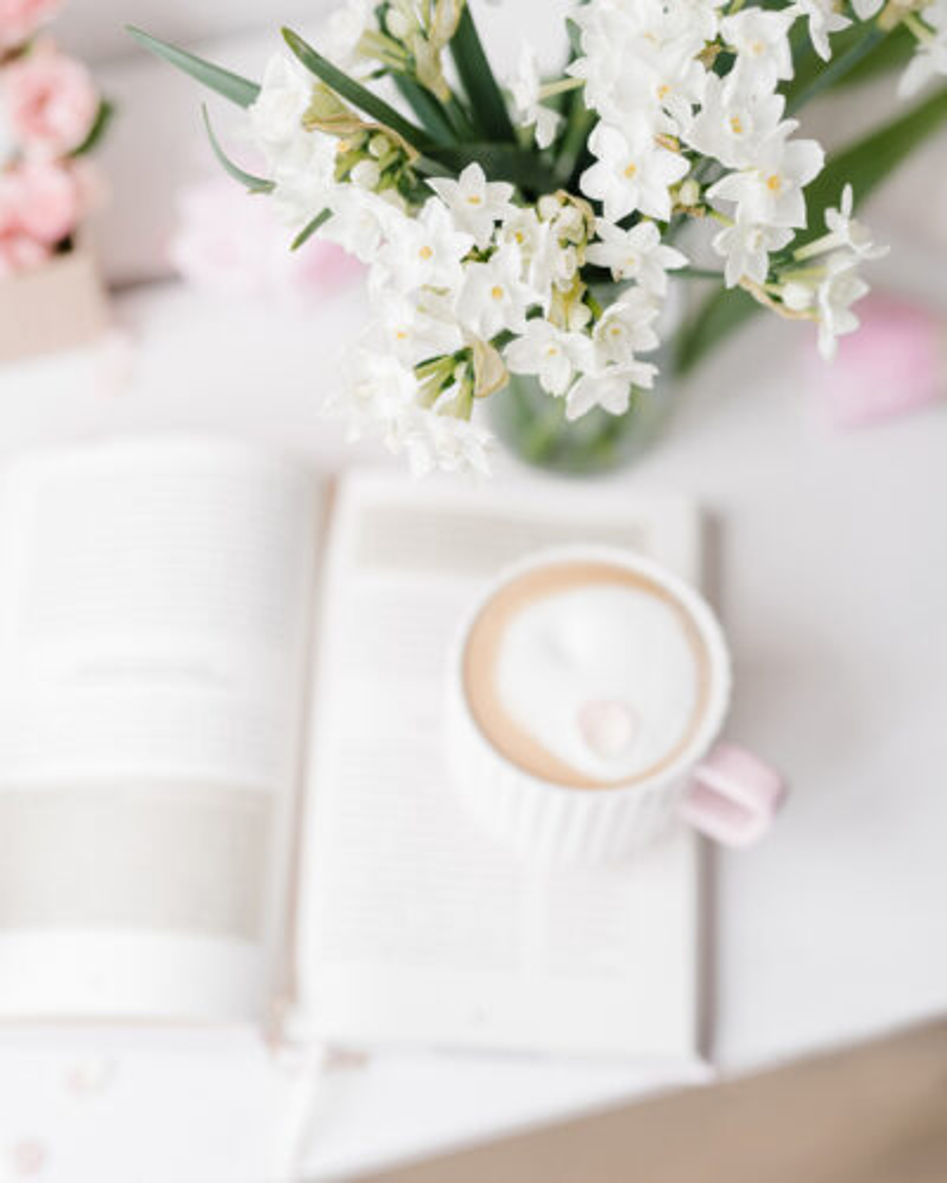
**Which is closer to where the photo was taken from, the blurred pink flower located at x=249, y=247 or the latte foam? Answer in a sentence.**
The latte foam is nearer the lens.

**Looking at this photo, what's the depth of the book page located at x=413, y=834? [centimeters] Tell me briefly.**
Roughly 76.2cm.

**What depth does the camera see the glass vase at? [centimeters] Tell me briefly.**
Around 80.2cm.

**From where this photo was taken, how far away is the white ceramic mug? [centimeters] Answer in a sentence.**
That's 70.2cm.

